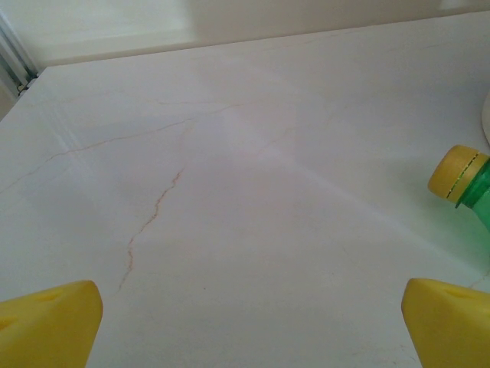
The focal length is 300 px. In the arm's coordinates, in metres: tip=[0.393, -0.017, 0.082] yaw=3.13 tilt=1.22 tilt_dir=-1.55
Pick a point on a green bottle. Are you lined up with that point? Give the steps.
Green bottle: pixel (460, 180)
Spot straight below the gripper: (263, 356)
Gap right in the picture ≈ 0.105 m
Gap up in the picture ≈ 0.067 m
Picture right, in the arm's axes = (cos(yaw), sin(yaw)) = (cos(3.13), sin(3.13)) = (-1.000, 0.012)
Picture up, in the arm's axes = (-sin(yaw), cos(yaw)) = (-0.012, -1.000)
Move = gap right × picture right + gap up × picture up = 0.105 × (-1.000, 0.012) + 0.067 × (-0.012, -1.000) = (-0.106, -0.066) m
Target = tip + move = (0.393, -0.017) + (-0.106, -0.066) = (0.287, -0.083) m
Distance to move = √((-0.106)² + (-0.066)²) = 0.125 m
Lined up (within 0.02 m)? 0.125 ≥ 0.02, so no
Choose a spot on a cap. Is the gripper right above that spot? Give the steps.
Cap: pixel (463, 161)
Spot straight below the gripper: (263, 356)
Gap right in the picture ≈ 0.109 m
Gap up in the picture ≈ 0.075 m
Picture right, in the arm's axes = (cos(yaw), sin(yaw)) = (cos(3.13), sin(3.13)) = (-1.000, 0.012)
Picture up, in the arm's axes = (-sin(yaw), cos(yaw)) = (-0.012, -1.000)
Move = gap right × picture right + gap up × picture up = 0.109 × (-1.000, 0.012) + 0.075 × (-0.012, -1.000) = (-0.110, -0.074) m
Target = tip + move = (0.393, -0.017) + (-0.110, -0.074) = (0.283, -0.091) m
Distance to move = √((-0.110)² + (-0.074)²) = 0.133 m
Lined up (within 0.02 m)? 0.133 ≥ 0.02, so no
